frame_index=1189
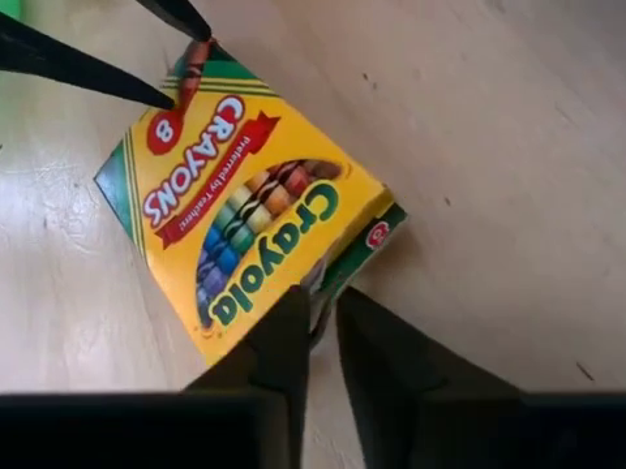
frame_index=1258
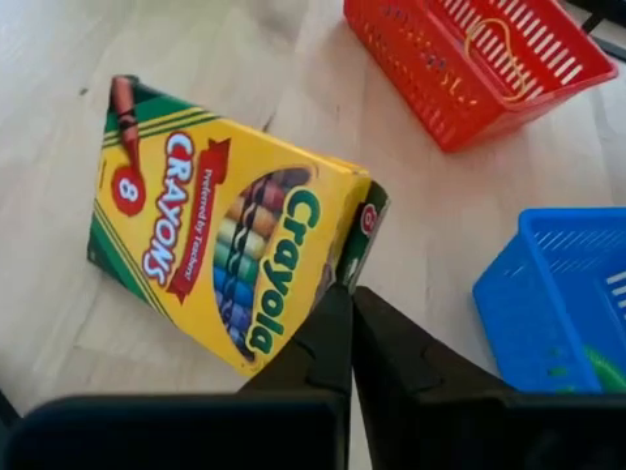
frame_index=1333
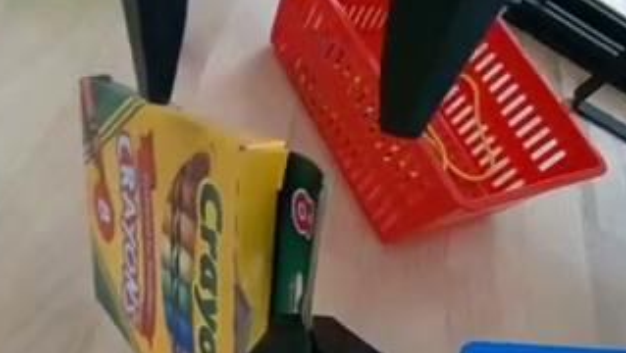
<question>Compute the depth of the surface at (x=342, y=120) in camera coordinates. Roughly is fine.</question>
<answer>298 millimetres</answer>
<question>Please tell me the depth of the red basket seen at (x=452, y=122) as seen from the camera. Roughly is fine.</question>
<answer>367 millimetres</answer>
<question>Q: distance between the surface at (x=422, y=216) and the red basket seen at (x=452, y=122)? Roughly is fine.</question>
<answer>112 millimetres</answer>
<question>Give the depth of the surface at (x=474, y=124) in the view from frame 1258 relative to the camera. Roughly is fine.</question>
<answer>227 millimetres</answer>
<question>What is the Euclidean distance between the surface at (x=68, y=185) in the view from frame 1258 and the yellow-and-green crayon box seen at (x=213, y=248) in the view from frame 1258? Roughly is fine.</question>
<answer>96 millimetres</answer>
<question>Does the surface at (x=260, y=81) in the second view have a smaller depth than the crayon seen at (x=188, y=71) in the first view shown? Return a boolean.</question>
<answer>False</answer>
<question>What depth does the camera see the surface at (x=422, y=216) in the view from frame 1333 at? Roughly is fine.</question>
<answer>270 millimetres</answer>
